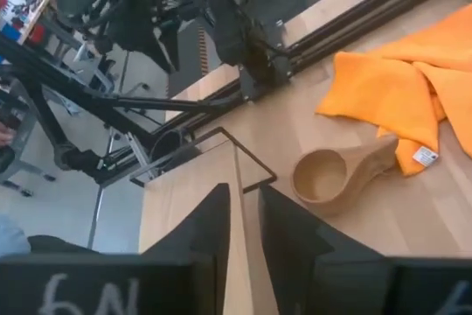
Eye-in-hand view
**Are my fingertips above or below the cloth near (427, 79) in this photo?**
Below

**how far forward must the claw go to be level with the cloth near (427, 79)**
Roughly 33.1 cm

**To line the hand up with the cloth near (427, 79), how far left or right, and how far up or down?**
29.8 cm to the right; 1.7 cm up

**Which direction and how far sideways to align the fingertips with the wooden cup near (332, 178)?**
16.7 cm to the right

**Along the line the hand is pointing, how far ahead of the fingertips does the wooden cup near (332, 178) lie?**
Roughly 30.4 cm

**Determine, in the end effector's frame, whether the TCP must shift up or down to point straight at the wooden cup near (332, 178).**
Down

